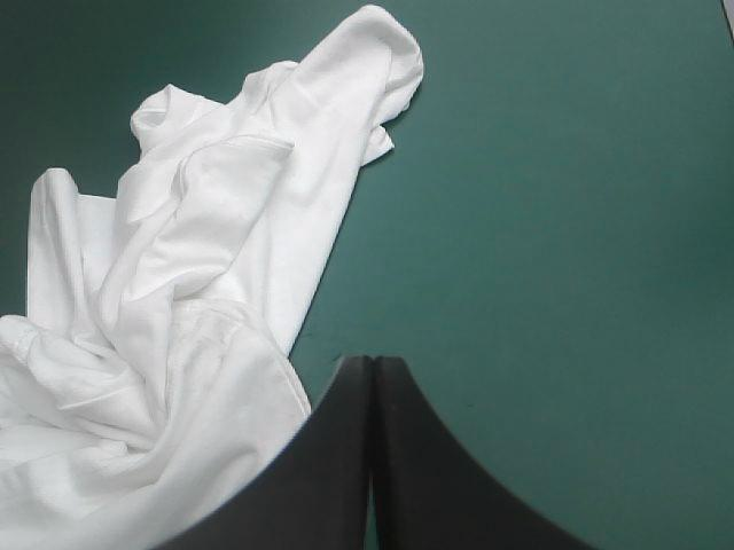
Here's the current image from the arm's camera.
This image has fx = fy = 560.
What lateral offset separates the white fabric at pixel (151,392) from the gripper's fingertips (m)? Format: JSON Use signs: + is left.
=> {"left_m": 0.127}
What advance is still needed to bring the fingertips level with the white fabric at pixel (151,392) (m)? Format: JSON
=> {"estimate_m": 0.179}
